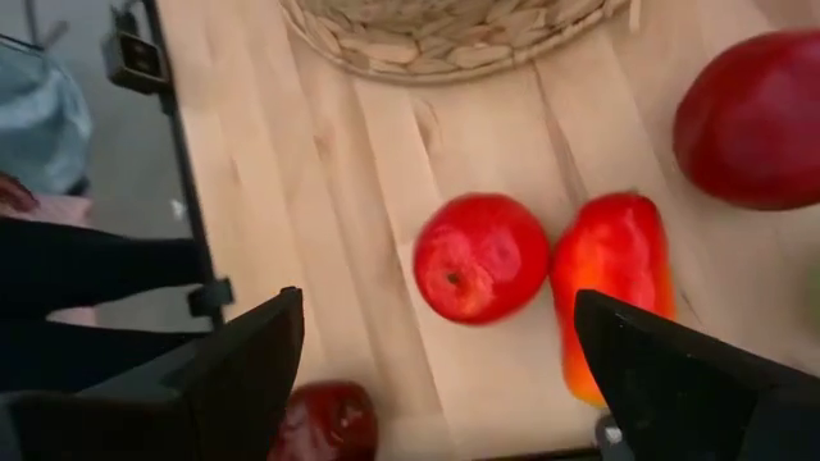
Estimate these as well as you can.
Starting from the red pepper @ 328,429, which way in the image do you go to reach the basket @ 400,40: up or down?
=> up
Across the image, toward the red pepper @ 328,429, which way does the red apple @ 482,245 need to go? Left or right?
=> left
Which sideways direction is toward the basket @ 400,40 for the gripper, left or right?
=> left
